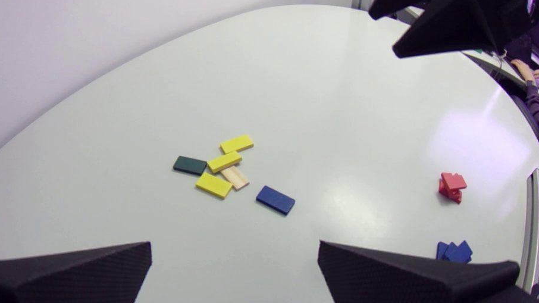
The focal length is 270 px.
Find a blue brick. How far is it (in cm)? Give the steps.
Position in the image: (276, 199)
Endpoints: (259, 192), (291, 208)
Span in pixels = √((291 − 259)² + (208 − 192)²) = 36 px
Actual span ≈ 4.2 cm
Depth = focal length × actual span / span in pixels = 270 × 4.2 / 36 = 31.5 cm
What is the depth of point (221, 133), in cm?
39.1
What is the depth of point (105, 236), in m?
0.299
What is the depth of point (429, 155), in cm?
34.4
